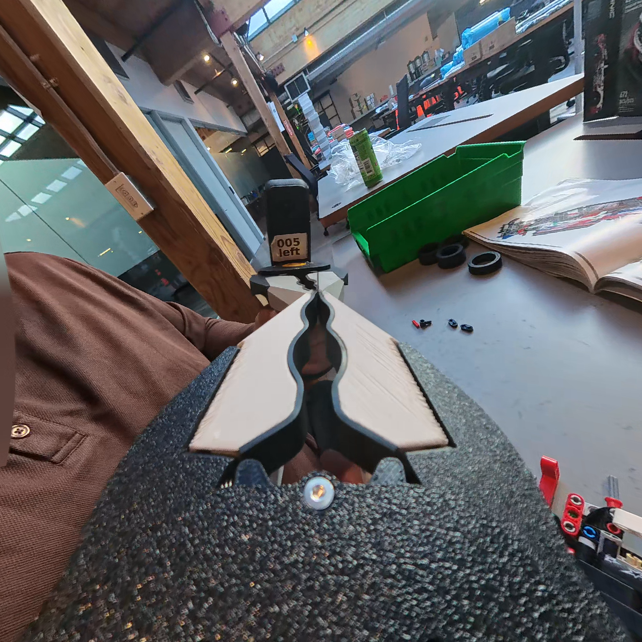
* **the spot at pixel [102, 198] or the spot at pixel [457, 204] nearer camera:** The spot at pixel [457, 204]
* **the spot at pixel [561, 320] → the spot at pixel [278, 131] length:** 551.3 cm
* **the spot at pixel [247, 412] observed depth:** 7.2 cm
